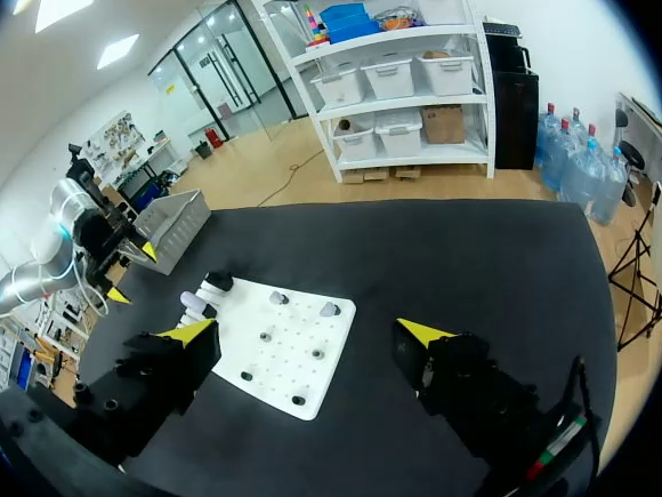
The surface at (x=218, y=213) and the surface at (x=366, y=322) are 49.8 centimetres apart.
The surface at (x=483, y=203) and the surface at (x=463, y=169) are 142.6 centimetres apart.
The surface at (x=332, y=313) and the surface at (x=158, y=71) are 533.9 centimetres apart.
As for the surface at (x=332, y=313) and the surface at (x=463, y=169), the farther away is the surface at (x=463, y=169).
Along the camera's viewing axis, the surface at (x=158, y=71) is 274.8 centimetres out.
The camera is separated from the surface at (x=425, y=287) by 28.7 centimetres.
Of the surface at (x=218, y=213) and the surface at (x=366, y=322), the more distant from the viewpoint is the surface at (x=218, y=213).
